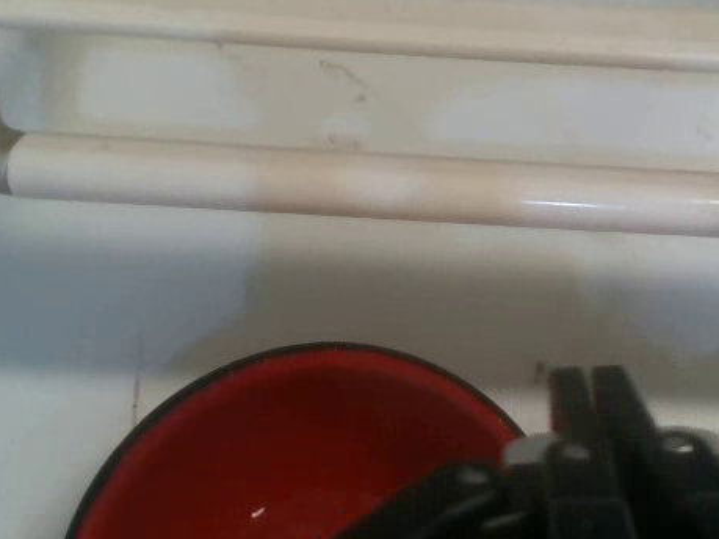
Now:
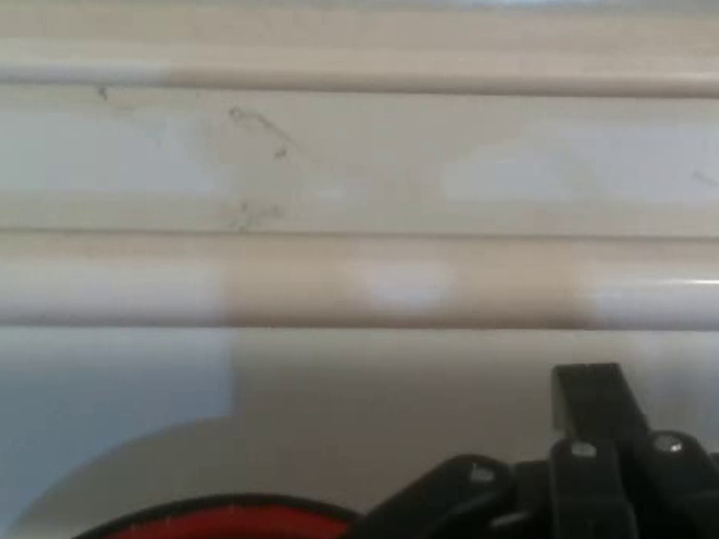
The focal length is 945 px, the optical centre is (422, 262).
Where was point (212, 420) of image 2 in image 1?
[304, 302]
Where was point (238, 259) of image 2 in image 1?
[356, 168]
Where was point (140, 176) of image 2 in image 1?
[248, 111]
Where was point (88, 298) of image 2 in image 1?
[255, 189]
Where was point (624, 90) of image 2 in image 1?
[627, 61]
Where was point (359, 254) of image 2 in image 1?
[438, 169]
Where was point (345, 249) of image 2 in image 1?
[428, 165]
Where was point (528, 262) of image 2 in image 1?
[555, 179]
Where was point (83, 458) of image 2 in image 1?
[208, 324]
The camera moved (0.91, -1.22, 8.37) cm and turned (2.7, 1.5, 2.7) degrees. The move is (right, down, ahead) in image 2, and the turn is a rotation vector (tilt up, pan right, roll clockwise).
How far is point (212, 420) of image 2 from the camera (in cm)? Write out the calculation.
Same point in image 1: (304, 302)
Lens distortion: small
With the camera's turn undone = (304, 302) rotated by (-2.7, -1.5, -2.7) degrees = (281, 353)
Shift in x = 281 - 212 = 69 px
Pixels from centre = 281 - 422 = -141 px
Depth = (focal length * move right - pixels from centre * move ahead) / shift = (945 * 0.91 - (-141) * 8.37) / 69 = (859.95 - (-1180.17)) / 69 = 2040.12 / 69 = 29.6 cm
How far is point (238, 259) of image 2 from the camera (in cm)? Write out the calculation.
Same point in image 1: (356, 168)
Lens distortion: small
With the camera's turn undone = (356, 168) rotated by (-2.7, -1.5, -2.7) degrees = (328, 216)
Shift in x = 328 - 238 = 90 px
Pixels from centre = 328 - 422 = -94 px
Depth = (focal length * move right - pixels from centre * move ahead) / shift = (945 * 0.91 - (-94) * 8.37) / 90 = (859.95 - (-786.78)) / 90 = 1646.73 / 90 = 18.3 cm
